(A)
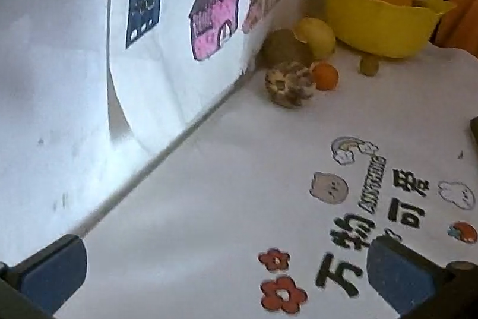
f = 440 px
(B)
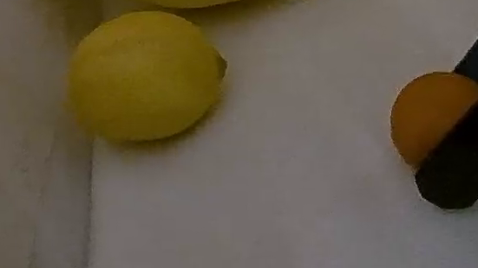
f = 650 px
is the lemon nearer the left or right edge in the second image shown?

left

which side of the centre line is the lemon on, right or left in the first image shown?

right

